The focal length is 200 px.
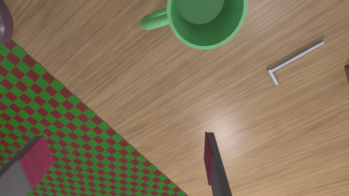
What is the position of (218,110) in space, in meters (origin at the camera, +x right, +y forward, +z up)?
(0.075, 0.343, -0.022)

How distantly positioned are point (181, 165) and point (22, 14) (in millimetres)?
378

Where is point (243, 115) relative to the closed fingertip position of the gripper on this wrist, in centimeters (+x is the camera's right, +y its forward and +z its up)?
(14.5, 24.5, -0.6)

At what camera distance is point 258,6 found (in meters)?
0.255

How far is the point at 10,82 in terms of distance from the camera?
3.627ft

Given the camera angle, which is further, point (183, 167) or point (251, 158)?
point (183, 167)

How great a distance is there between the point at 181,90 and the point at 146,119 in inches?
3.50

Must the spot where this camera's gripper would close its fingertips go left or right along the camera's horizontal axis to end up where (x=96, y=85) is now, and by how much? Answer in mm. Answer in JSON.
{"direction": "left", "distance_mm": 107}

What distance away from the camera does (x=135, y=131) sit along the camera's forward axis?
1.245 ft

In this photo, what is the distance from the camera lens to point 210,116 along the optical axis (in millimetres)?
350

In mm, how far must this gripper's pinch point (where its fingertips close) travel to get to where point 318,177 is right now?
477

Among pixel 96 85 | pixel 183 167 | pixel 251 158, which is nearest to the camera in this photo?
pixel 96 85

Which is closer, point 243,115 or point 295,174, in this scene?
point 243,115

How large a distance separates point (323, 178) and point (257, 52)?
1.085 ft

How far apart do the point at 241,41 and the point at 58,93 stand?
1.142 metres

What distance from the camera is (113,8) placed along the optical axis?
26.6 cm

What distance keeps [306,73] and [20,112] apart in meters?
1.478

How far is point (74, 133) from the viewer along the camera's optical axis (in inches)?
50.56

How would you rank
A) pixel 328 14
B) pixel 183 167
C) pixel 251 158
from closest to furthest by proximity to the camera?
pixel 328 14, pixel 251 158, pixel 183 167

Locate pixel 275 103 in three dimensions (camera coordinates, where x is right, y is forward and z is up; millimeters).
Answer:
(168, 328, -10)

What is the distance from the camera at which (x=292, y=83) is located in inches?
12.11

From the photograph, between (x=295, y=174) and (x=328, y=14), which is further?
(x=295, y=174)

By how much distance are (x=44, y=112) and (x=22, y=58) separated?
0.348 meters

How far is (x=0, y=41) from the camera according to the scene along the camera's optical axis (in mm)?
282

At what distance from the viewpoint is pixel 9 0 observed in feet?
0.883

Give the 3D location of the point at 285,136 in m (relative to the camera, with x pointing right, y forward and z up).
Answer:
(0.205, 0.364, -0.072)

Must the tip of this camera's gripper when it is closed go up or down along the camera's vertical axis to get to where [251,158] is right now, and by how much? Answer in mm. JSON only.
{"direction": "down", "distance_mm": 96}
